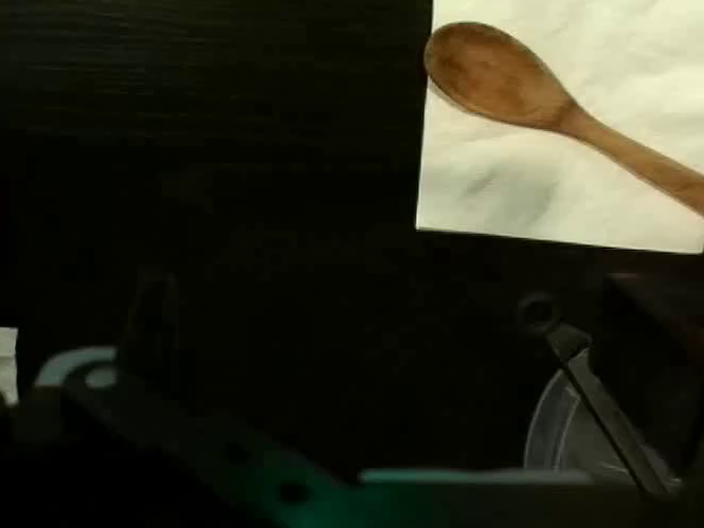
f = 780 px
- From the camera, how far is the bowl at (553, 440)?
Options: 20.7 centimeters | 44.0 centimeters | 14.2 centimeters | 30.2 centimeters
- 44.0 centimeters
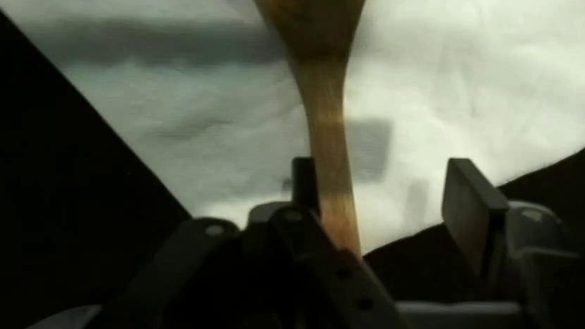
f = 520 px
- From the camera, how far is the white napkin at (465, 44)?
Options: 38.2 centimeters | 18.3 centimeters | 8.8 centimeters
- 18.3 centimeters
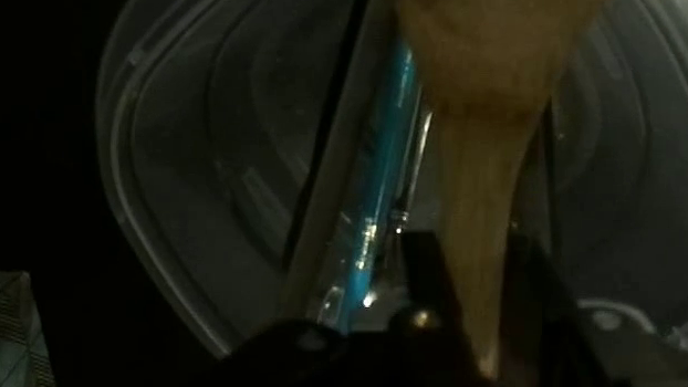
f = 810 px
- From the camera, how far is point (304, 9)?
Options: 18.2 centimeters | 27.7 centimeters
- 27.7 centimeters
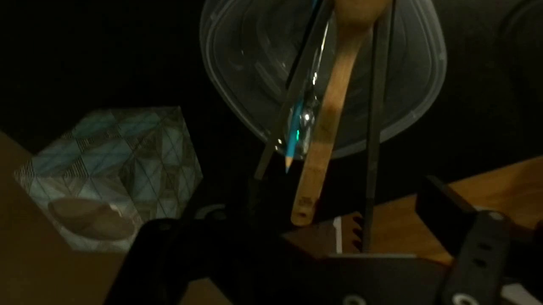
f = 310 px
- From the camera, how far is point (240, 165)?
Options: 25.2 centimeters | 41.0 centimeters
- 41.0 centimeters
